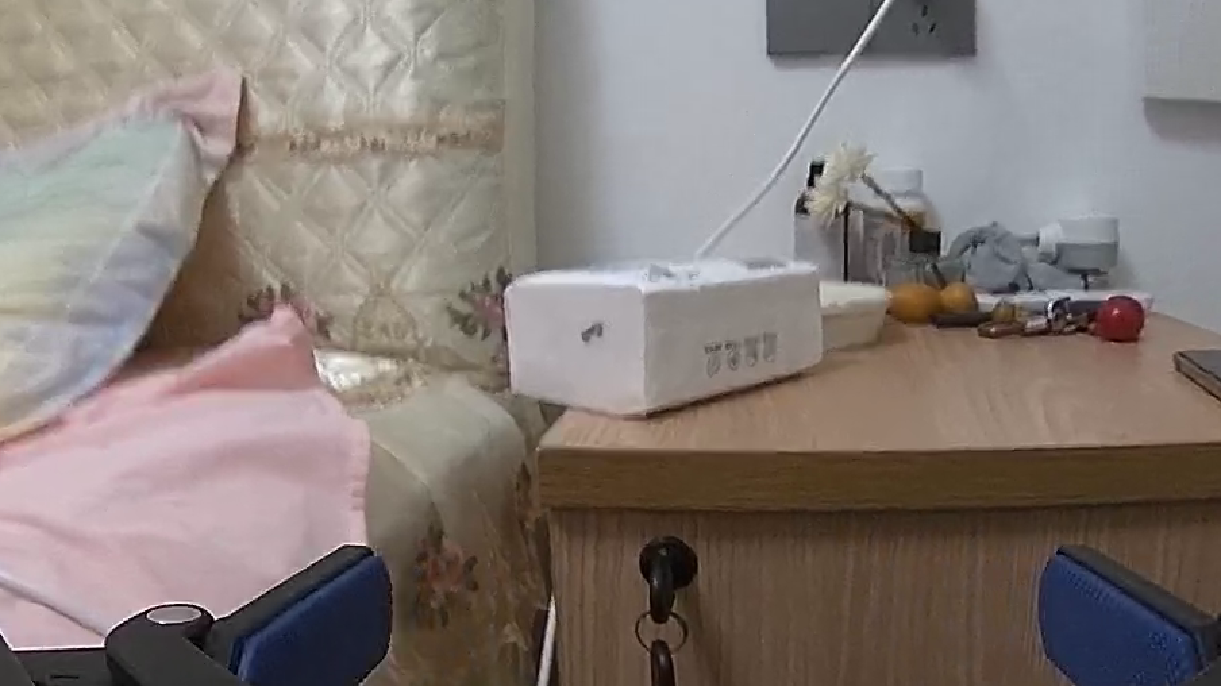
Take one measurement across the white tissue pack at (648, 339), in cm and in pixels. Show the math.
Real size ≈ 15.7 cm
Edges: (509, 350), (821, 327)
Apparent size = √((821 − 509)² + (350 − 327)²) = 313 px
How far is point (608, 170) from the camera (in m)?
0.827
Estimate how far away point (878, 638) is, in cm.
39.6
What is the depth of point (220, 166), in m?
0.676
